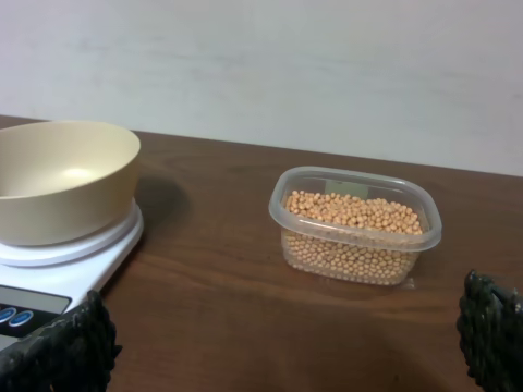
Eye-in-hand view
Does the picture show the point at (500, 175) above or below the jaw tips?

above

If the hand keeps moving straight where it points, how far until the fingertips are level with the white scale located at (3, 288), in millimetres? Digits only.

156

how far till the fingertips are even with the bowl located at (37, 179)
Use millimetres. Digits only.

279

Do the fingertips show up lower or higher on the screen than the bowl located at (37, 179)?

lower

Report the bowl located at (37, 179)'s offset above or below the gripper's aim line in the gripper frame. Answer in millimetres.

down by 72

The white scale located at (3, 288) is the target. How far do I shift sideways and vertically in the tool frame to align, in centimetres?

left by 22.5 / down by 11.9

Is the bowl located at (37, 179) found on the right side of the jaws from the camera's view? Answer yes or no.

no

